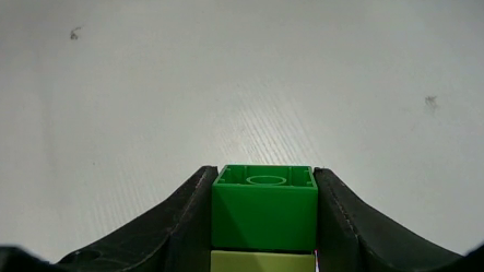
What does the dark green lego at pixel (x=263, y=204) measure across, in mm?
30mm.
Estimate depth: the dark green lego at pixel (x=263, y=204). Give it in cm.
12.4cm.
